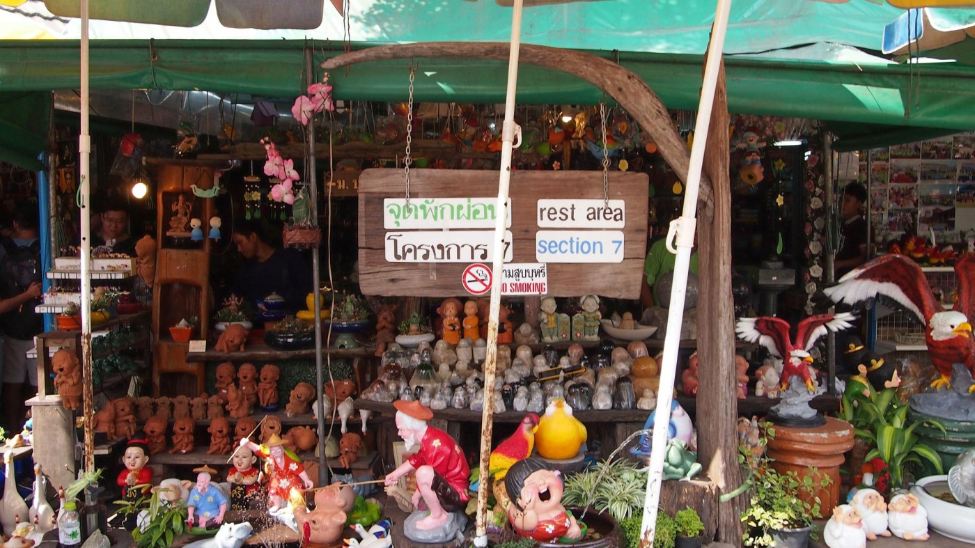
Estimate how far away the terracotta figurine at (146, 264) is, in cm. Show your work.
Edge pixels: (149, 235), (146, 285)
Actual span ≈ 37.5 cm
Apparent span = √((149 − 146)² + (285 − 235)²) = 50 px
Focal length ≈ 720 px
Depth = focal length × actual span / apparent span = 720 × 37.5 / 50 = 540.0 cm
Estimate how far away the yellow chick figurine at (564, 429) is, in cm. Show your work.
Edge pixels: (561, 397), (561, 460)
Actual span ≈ 32.0 cm
Apparent span = 460 − 397 = 63 px
Depth = focal length × actual span / apparent span = 720 × 32.0 / 63 = 365.7 cm
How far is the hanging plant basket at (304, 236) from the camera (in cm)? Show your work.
Edge pixels: (282, 235), (321, 237)
Actual span ≈ 19.4 cm
Apparent span = √((321 − 282)² + (237 − 235)²) = 39 px
Depth = focal length × actual span / apparent span = 720 × 19.4 / 39 = 358.2 cm
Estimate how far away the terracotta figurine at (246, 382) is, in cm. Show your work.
Edge pixels: (249, 362), (249, 407)
Actual span ≈ 29.9 cm
Apparent span = 407 − 362 = 45 px
Depth = focal length × actual span / apparent span = 720 × 29.9 / 45 = 478.4 cm
